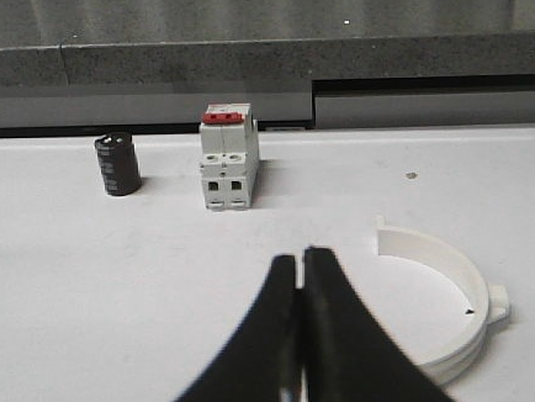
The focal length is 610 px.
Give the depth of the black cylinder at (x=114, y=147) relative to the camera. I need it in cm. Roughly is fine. 49 centimetres.
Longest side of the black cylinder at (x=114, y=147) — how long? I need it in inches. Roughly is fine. 2 inches.
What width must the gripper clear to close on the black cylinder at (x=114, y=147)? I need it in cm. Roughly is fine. 3 centimetres.
